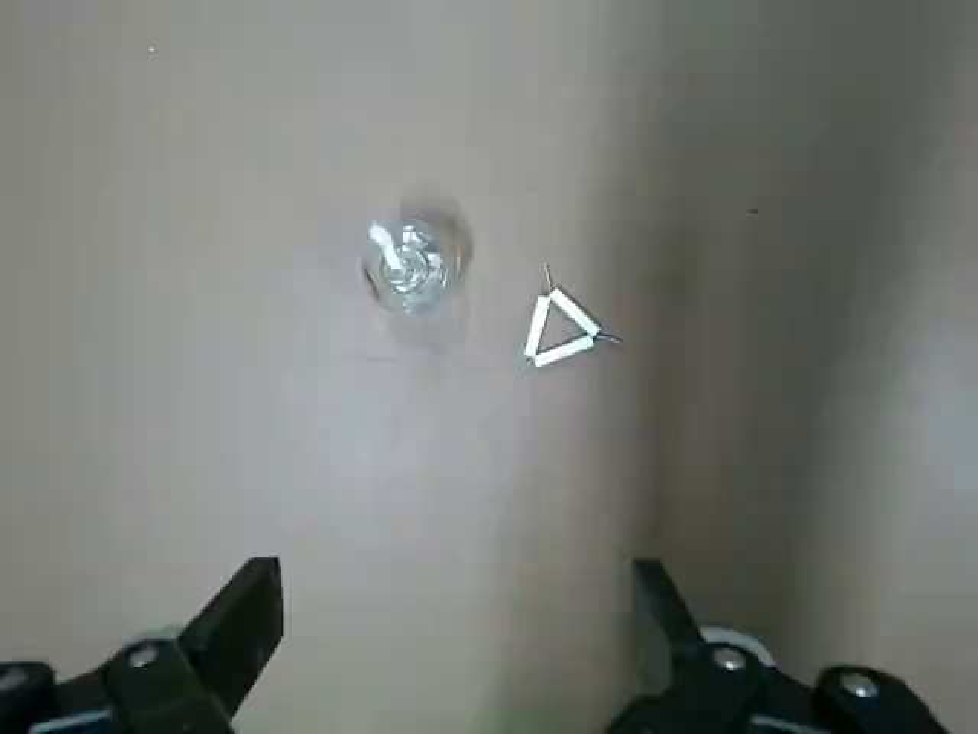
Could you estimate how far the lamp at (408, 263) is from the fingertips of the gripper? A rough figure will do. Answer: 415 millimeters.
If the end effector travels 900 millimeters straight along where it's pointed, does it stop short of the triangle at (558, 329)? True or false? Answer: False.
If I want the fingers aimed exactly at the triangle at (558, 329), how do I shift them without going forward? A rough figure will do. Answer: 63 millimeters to the right; 43 millimeters up.
